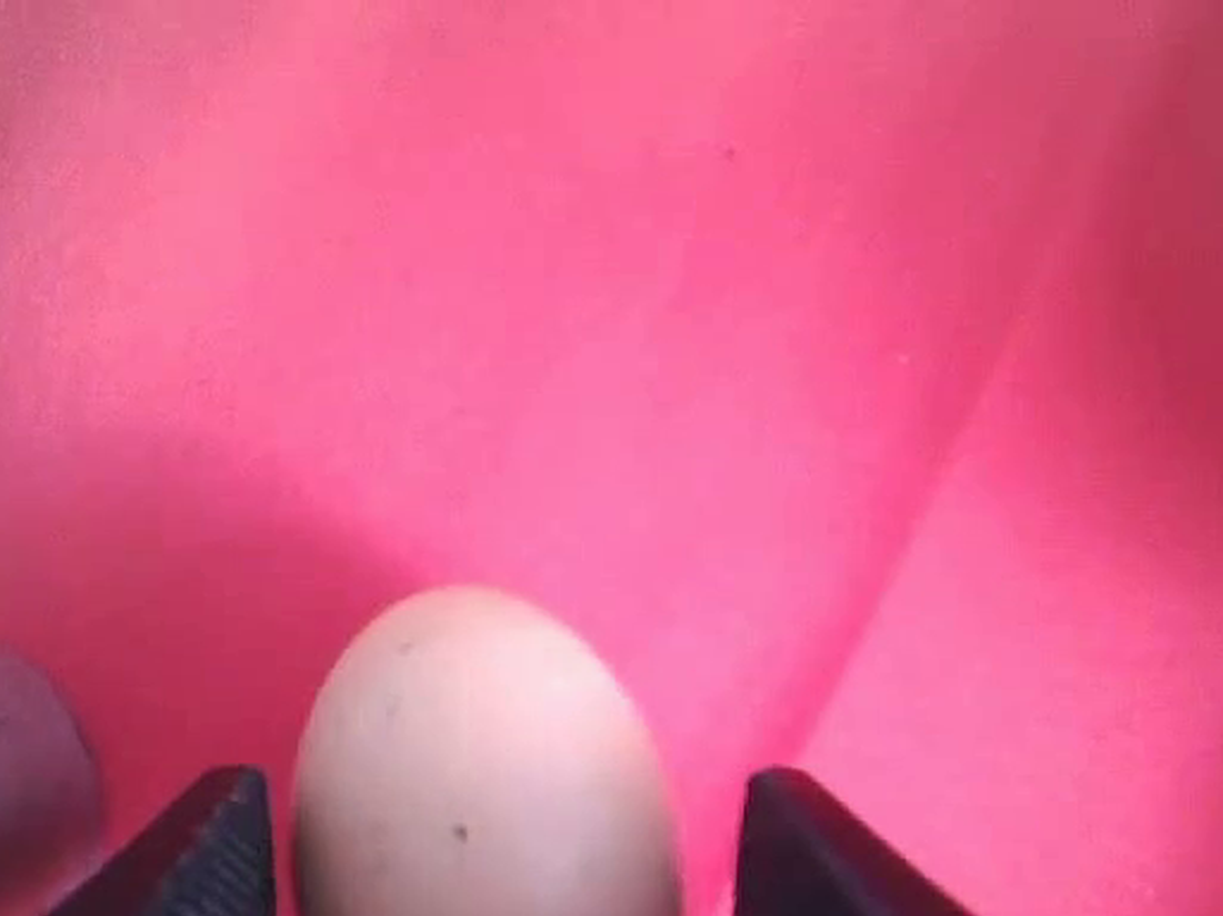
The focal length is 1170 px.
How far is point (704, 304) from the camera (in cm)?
16.1
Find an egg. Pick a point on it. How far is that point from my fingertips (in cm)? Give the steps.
Where the fingertips would meet: pixel (515, 856), depth ≈ 12.0 cm
Egg: pixel (487, 864), depth ≈ 10.5 cm
Forward = object depth - fingertip depth = 10.5 - 12.0 = -1.5 cm
Right of the fingertips ≈ -0.3 cm
Down from the fingertips ≈ -0.3 cm
Distance = √(forward² + right² + down²) = √((-1.5)² + (-0.3)² + (-0.3)²) = 1.6 cm
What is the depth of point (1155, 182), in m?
0.158
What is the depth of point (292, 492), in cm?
16.1
